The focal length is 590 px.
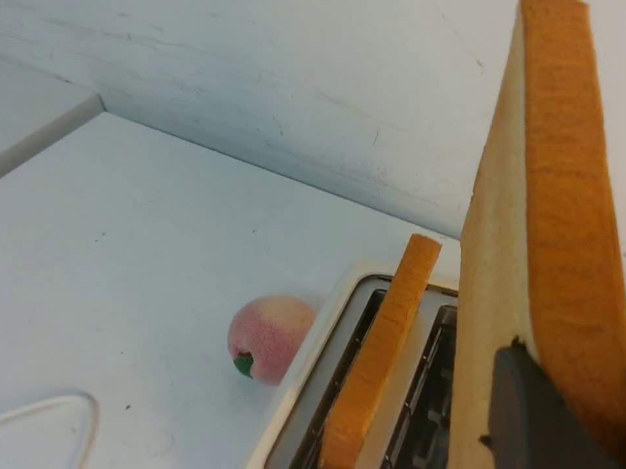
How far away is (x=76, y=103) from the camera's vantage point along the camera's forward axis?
2.962 feet

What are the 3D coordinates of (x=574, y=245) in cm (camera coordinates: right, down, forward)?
(4.9, 0.2, 11.0)

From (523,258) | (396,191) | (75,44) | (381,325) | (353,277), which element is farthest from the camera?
(75,44)

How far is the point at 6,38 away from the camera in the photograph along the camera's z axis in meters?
0.941

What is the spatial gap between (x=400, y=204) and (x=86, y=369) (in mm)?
365

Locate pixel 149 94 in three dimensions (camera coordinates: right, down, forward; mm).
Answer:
(-220, -188, 808)

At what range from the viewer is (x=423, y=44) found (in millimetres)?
506

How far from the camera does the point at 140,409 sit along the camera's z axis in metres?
0.530

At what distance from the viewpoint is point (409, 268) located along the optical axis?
30.4 cm

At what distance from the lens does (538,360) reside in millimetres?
102

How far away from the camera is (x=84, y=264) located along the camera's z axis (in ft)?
2.221

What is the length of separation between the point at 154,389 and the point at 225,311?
10.1 cm

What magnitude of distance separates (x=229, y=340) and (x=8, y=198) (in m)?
0.462

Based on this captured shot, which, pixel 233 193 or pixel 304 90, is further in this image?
pixel 233 193

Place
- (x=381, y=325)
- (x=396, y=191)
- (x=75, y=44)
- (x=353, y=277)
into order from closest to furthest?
(x=381, y=325)
(x=353, y=277)
(x=396, y=191)
(x=75, y=44)

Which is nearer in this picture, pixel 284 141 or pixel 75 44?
pixel 284 141

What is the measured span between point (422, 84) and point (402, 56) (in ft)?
0.101

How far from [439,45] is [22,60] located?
73.8cm

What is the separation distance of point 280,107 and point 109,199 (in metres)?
0.259

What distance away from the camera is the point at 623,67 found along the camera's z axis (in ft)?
1.368

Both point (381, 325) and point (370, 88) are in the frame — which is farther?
point (370, 88)

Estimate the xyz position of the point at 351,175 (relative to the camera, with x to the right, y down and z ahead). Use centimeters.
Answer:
(4.4, -6.8, 67.6)

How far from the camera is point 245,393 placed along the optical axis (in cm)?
52.7
